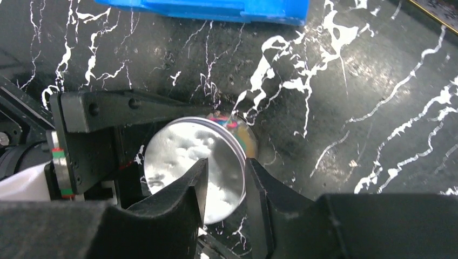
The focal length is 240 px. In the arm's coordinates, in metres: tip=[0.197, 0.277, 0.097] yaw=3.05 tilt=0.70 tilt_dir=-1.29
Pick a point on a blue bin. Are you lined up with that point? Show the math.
Blue bin: pixel (285, 12)
Going straight down, the gripper lands at: (231, 155)
Offset right in the image ≈ 0.031 m
Offset up in the image ≈ 0.091 m
Image right, in the arm's axes = (cos(yaw), sin(yaw)) = (cos(3.05), sin(3.05)) = (-0.996, 0.091)
Image up, in the arm's axes = (-sin(yaw), cos(yaw)) = (-0.091, -0.996)
Move = offset right * image right + offset up * image up = 0.031 * (-0.996, 0.091) + 0.091 * (-0.091, -0.996) = (-0.039, -0.088) m
New position = tip + move = (0.197, 0.277) + (-0.039, -0.088) = (0.158, 0.189) m
Distance to move = sqrt((-0.039)^2 + (-0.088)^2) = 0.096 m
Lined up (within 0.02 m)? 0.096 >= 0.02, so no
